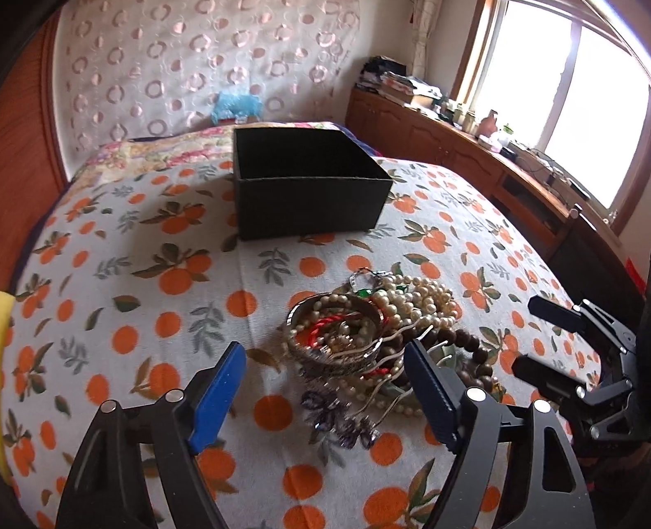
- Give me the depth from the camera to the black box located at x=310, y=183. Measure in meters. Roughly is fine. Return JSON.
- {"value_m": 0.18}
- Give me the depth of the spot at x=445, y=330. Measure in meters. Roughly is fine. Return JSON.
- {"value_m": 0.15}
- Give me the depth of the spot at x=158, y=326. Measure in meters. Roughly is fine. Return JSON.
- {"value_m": 0.13}
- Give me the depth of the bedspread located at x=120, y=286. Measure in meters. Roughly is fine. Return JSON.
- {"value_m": 0.14}
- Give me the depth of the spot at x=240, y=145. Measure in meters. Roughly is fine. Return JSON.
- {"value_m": 0.24}
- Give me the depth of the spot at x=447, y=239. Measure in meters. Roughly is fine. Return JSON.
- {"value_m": 0.26}
